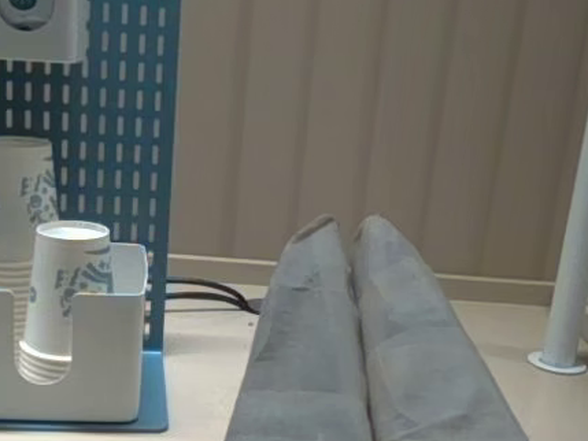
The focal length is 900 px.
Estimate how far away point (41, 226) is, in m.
0.650
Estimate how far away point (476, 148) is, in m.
1.019
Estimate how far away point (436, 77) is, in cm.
99.2
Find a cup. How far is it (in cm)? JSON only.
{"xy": [17, 171], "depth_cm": 67.1}
